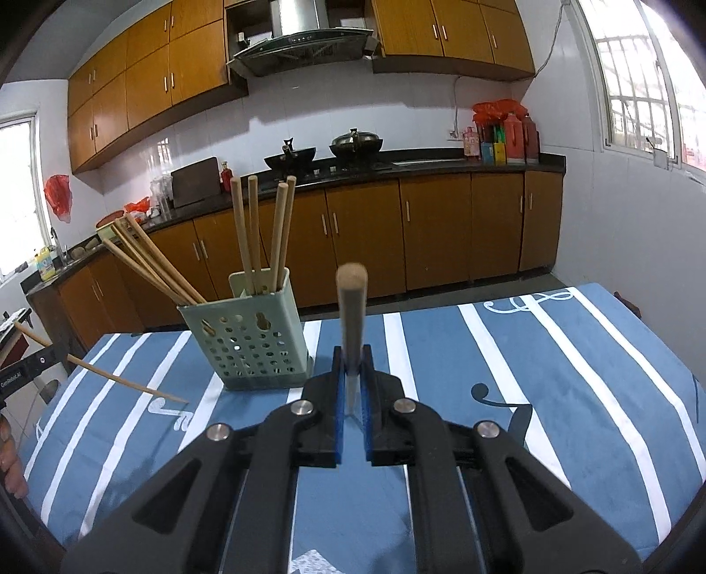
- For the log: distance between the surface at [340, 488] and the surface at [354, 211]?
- 1.28 metres.
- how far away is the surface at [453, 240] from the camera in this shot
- 1.45 metres.
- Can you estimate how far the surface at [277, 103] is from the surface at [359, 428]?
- 1.95 metres.
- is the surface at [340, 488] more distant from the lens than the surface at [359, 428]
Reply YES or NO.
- NO.
